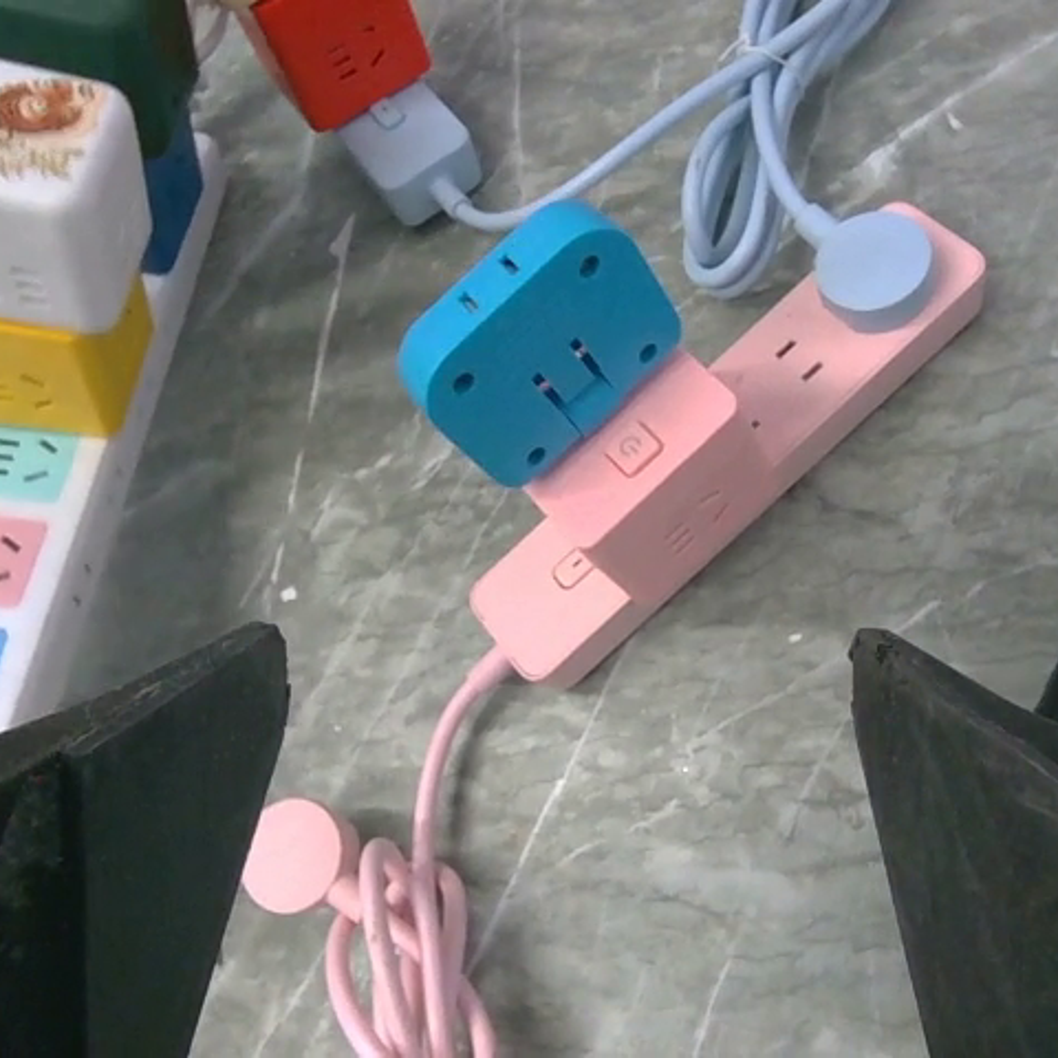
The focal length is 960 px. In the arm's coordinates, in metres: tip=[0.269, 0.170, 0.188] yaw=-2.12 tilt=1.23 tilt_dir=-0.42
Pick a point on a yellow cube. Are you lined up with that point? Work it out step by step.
Yellow cube: at (29, 375)
Spot straight below the gripper: (775, 754)
Offset right in the picture ≈ -0.228 m
Offset up in the picture ≈ 0.122 m
Picture right, in the arm's axes = (cos(yaw), sin(yaw)) = (cos(-2.12), sin(-2.12)) = (-0.522, -0.853)
Picture up, in the arm's axes = (-sin(yaw), cos(yaw)) = (0.853, -0.522)
Move = offset right · picture right + offset up · picture up = -0.228 · (-0.522, -0.853) + 0.122 · (0.853, -0.522) = (0.223, 0.131) m
Target = tip + move = (0.269, 0.170) + (0.223, 0.131) = (0.492, 0.301) m
Length of the move = √(0.223² + 0.131²) = 0.259 m
Lined up (within 0.02 m)? 0.259 ≥ 0.02, so no
